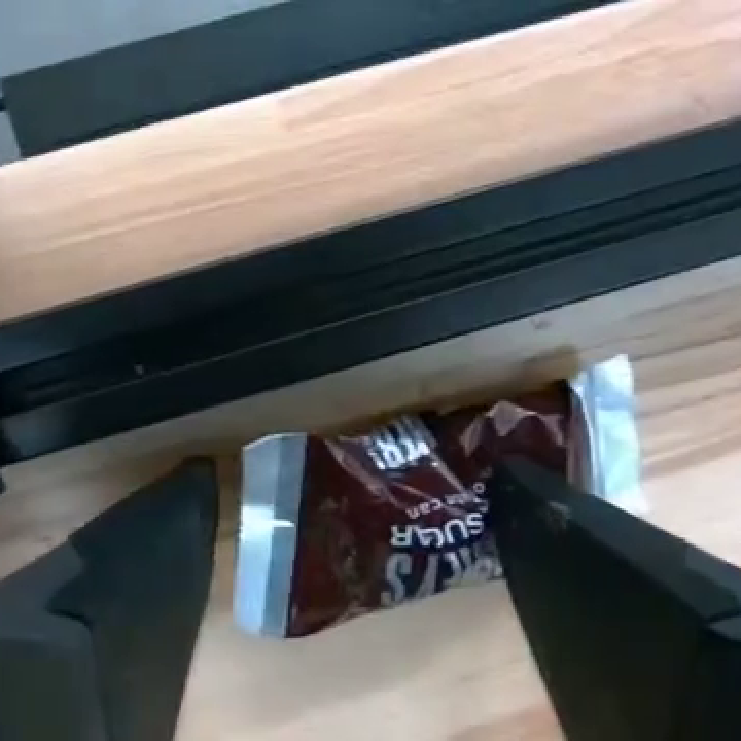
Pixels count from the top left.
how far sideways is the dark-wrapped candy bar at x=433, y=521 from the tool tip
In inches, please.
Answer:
0.4in to the right
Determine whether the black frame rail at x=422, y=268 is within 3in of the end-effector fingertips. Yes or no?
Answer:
Yes
